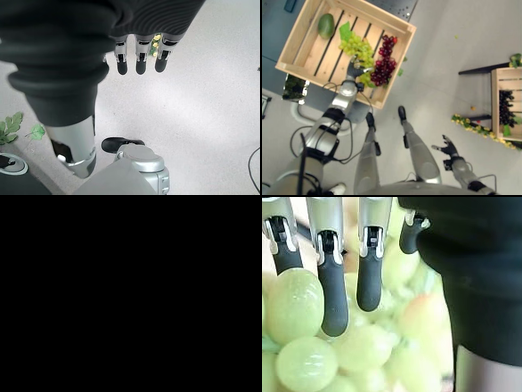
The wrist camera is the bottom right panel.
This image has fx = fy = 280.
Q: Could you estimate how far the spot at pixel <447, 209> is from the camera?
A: 0.06 m
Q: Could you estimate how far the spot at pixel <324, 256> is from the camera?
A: 0.13 m
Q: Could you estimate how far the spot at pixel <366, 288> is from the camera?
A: 0.15 m
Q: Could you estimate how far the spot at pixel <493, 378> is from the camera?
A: 0.07 m
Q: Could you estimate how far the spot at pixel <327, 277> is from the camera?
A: 0.13 m
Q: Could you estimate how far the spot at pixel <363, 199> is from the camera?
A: 0.13 m
